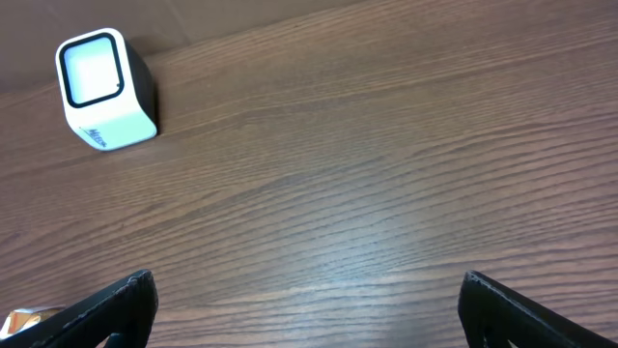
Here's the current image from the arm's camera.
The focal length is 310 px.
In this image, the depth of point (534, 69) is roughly 36.4 cm.
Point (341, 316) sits 28.6 cm from the camera.
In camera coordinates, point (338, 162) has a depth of 35.3 cm.
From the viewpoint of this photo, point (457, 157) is 33.3 cm away.
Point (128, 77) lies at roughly 36.9 cm from the camera.
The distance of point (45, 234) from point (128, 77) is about 21.6 cm.
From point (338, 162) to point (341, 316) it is 15.8 cm.
